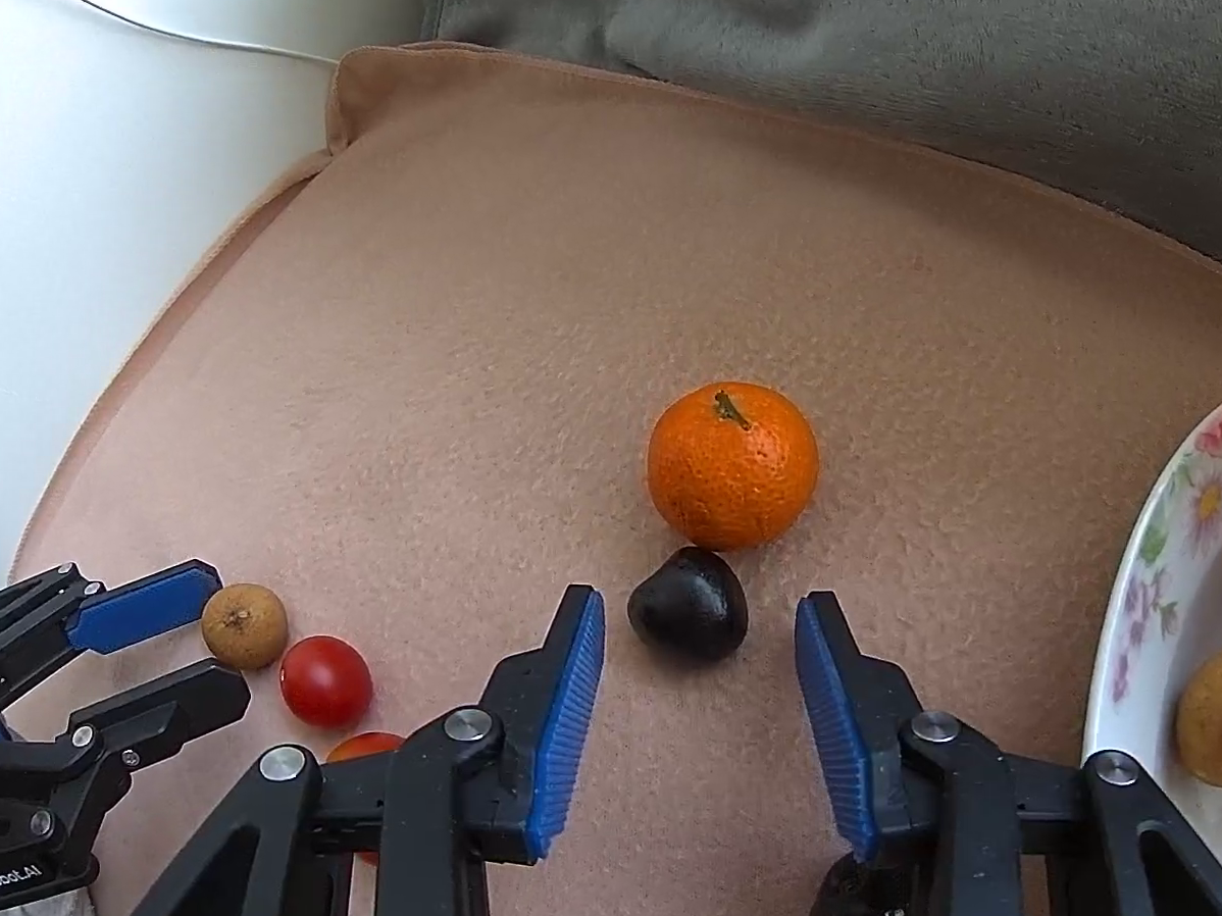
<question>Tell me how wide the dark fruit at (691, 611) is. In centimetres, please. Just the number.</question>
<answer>2.2</answer>
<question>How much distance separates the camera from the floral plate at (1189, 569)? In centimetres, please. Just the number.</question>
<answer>9.8</answer>
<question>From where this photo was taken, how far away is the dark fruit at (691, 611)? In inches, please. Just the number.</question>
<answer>4.8</answer>
